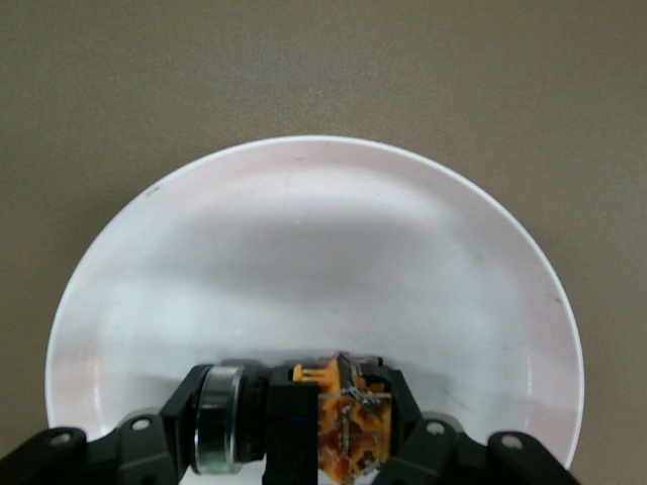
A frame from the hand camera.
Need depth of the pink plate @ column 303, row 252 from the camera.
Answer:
14.4 cm
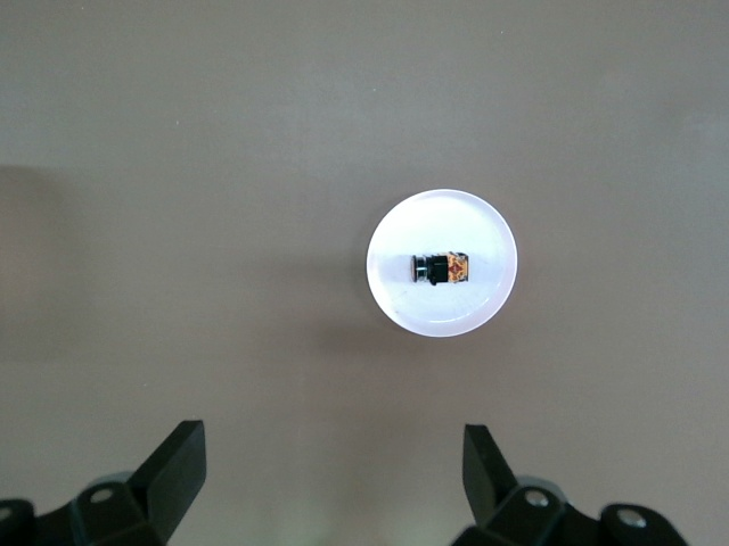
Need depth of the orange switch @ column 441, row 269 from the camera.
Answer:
53.1 cm
